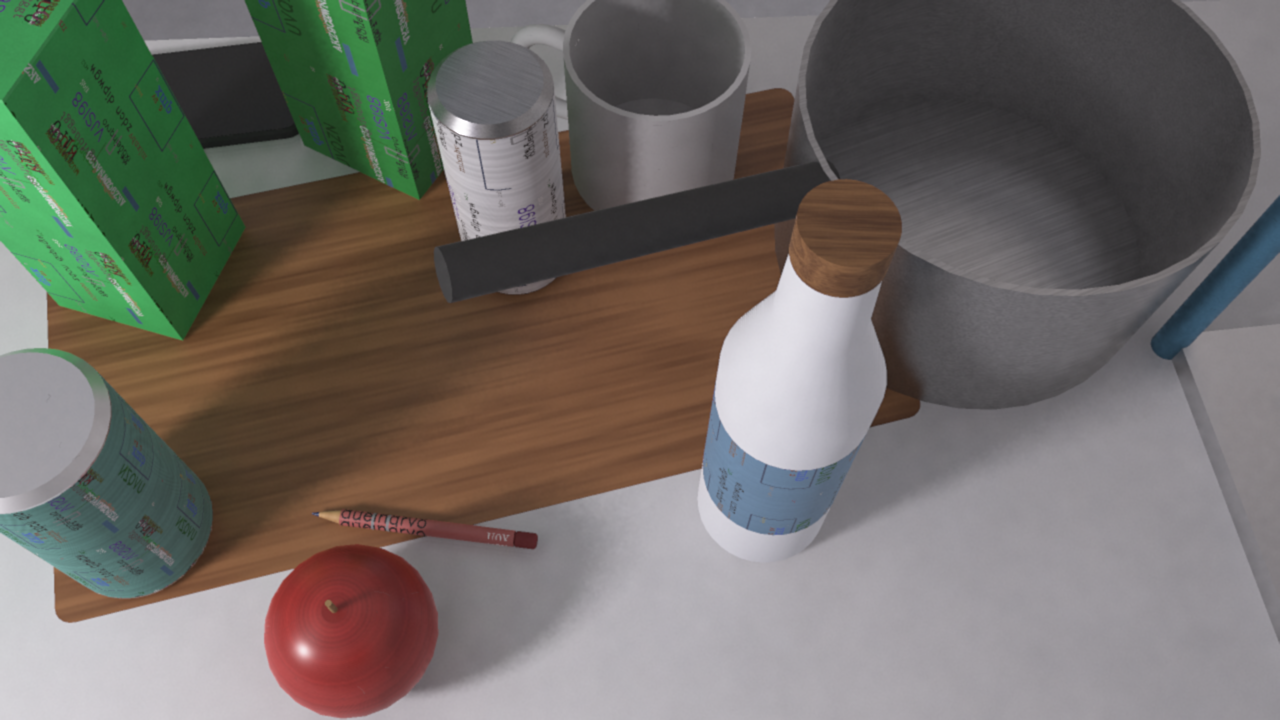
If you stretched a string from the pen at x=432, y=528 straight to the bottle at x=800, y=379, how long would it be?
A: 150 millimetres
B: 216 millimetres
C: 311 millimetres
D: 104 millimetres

B

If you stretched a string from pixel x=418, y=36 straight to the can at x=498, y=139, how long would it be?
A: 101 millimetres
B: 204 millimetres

A

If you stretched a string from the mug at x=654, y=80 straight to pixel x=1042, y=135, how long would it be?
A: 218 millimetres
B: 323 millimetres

A

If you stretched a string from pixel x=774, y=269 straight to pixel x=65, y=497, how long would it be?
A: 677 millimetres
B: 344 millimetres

B

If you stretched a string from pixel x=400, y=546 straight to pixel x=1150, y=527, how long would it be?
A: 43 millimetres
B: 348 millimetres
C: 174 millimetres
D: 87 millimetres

B

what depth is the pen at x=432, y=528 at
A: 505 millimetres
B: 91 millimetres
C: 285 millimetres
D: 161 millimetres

A

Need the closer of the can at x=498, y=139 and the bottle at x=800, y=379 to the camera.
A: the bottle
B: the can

A

